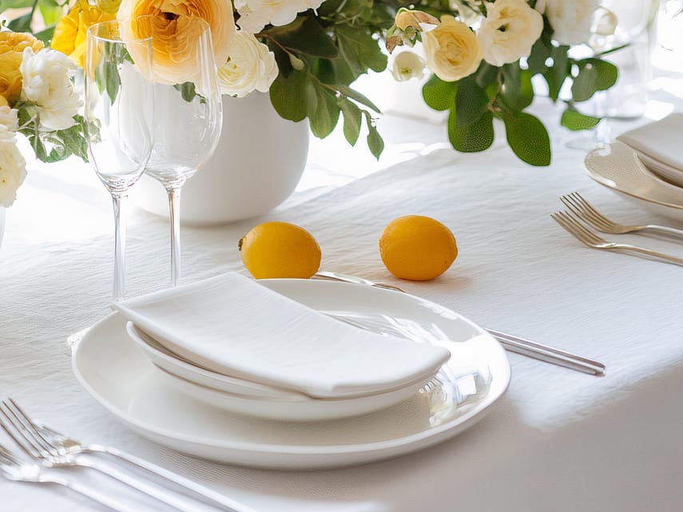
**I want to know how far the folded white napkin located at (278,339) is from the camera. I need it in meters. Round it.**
approx. 1.27 m

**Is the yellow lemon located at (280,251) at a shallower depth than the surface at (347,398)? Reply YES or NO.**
NO

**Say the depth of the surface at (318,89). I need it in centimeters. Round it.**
approx. 160 cm

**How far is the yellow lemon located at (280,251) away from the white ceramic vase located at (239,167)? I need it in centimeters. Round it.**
approx. 16 cm

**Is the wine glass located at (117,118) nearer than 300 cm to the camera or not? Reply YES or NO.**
YES

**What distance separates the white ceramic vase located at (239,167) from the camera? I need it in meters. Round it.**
approx. 1.63 m

